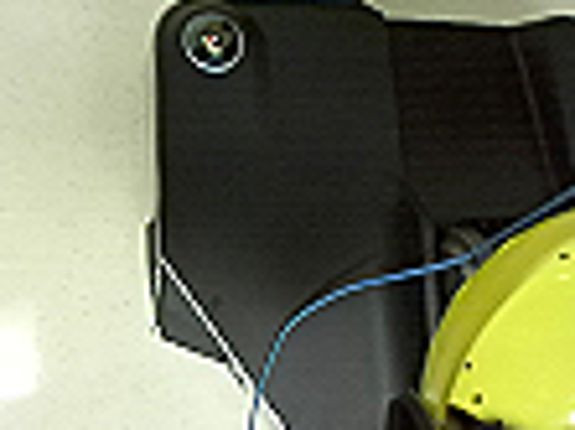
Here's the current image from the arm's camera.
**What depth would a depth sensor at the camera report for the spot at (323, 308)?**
412 millimeters

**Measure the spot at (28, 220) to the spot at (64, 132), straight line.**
135 millimeters

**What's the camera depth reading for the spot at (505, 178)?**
496 millimeters

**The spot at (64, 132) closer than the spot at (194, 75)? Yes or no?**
no

